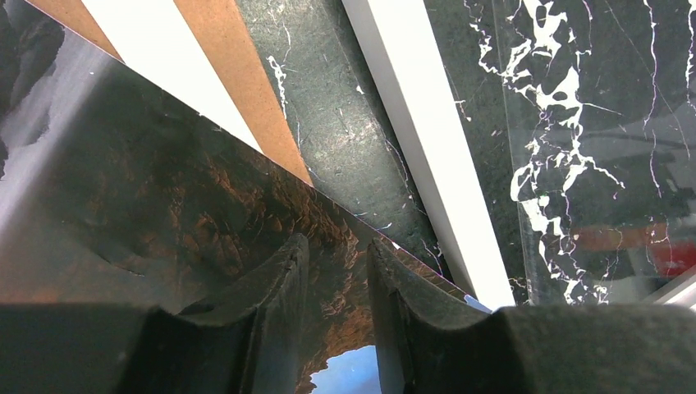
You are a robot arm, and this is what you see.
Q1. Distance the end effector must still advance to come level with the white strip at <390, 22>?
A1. Approx. 4.6 centimetres

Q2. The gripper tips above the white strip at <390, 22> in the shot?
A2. No

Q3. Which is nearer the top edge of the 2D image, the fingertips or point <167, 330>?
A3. The fingertips

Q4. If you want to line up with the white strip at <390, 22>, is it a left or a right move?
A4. Right

